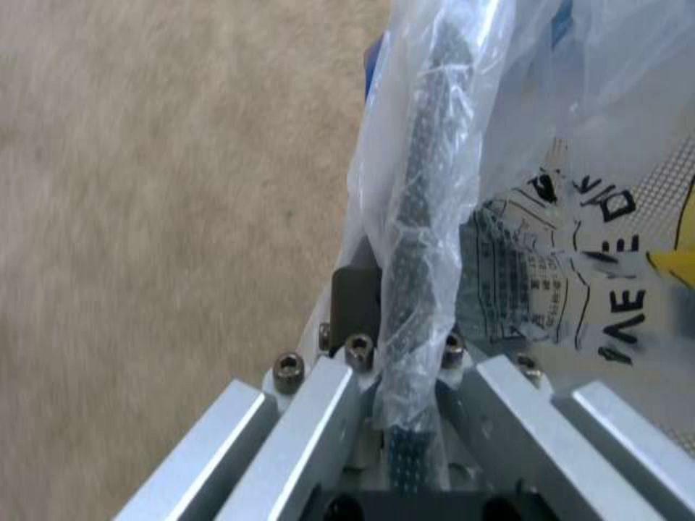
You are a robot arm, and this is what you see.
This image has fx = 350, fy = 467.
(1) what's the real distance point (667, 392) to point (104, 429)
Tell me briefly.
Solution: Point (667, 392) and point (104, 429) are 46.3 cm apart.
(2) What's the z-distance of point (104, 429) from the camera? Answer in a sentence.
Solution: From the viewpoint of this photo, point (104, 429) is 35.1 cm away.
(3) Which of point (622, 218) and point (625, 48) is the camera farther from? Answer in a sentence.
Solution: Of point (622, 218) and point (625, 48), the more distant from the viewpoint is point (622, 218).
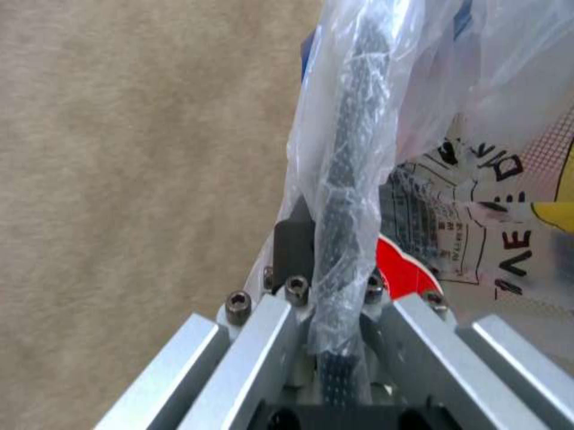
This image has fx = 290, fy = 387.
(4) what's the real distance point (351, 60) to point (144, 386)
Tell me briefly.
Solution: Point (351, 60) and point (144, 386) are 9.7 cm apart.
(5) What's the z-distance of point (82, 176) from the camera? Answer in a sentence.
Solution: From the viewpoint of this photo, point (82, 176) is 39.3 cm away.
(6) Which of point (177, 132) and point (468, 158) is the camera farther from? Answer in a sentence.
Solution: Of point (177, 132) and point (468, 158), the more distant from the viewpoint is point (177, 132).
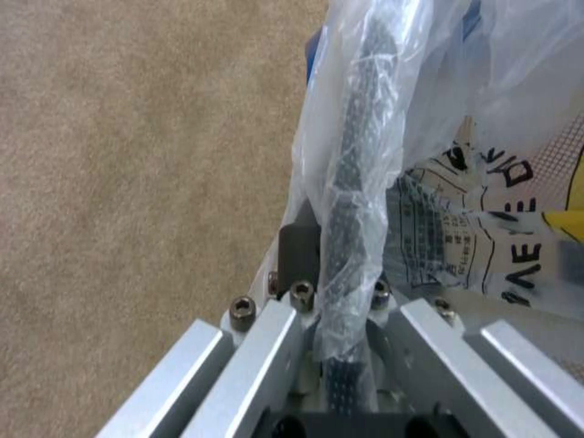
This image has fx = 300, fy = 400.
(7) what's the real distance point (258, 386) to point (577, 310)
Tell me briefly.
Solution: Point (258, 386) and point (577, 310) are 24.1 cm apart.
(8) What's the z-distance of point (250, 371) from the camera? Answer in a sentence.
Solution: From the viewpoint of this photo, point (250, 371) is 7.1 cm away.
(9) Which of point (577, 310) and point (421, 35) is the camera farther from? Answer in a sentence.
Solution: Of point (577, 310) and point (421, 35), the more distant from the viewpoint is point (577, 310).
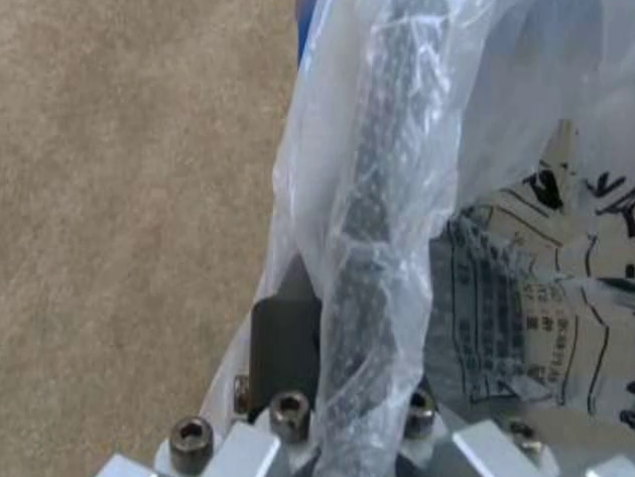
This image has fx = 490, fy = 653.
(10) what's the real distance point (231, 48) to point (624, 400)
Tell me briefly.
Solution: Point (231, 48) and point (624, 400) are 43.1 cm apart.
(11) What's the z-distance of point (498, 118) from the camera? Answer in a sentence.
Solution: From the viewpoint of this photo, point (498, 118) is 22.2 cm away.
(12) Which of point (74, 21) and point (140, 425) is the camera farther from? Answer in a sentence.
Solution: Of point (74, 21) and point (140, 425), the more distant from the viewpoint is point (74, 21).
